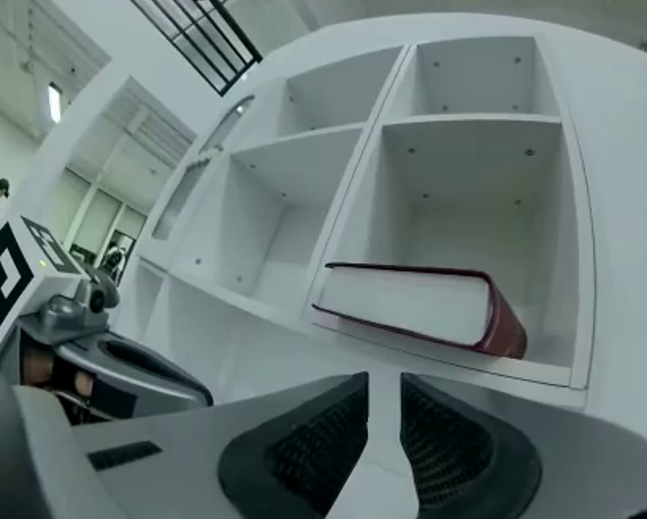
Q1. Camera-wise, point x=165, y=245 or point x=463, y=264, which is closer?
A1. Point x=463, y=264, by the look of it.

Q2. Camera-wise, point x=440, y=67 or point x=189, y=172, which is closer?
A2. Point x=440, y=67, by the look of it.

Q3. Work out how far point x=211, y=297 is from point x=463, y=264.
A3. 58.1 cm or so.

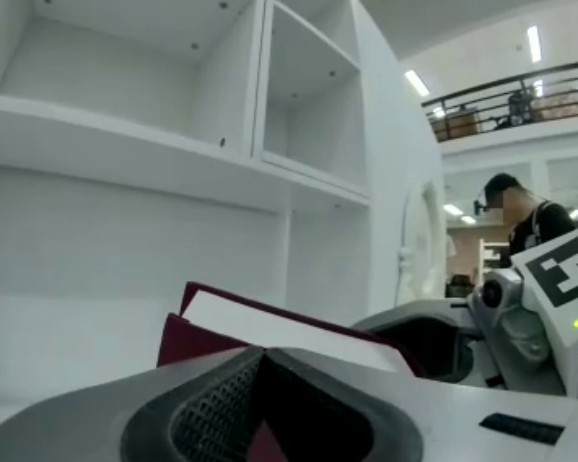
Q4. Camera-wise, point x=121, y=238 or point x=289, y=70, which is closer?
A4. Point x=121, y=238, by the look of it.

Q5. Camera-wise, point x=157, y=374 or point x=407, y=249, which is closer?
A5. Point x=157, y=374, by the look of it.

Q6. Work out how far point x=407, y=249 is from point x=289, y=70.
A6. 95.4 cm or so.

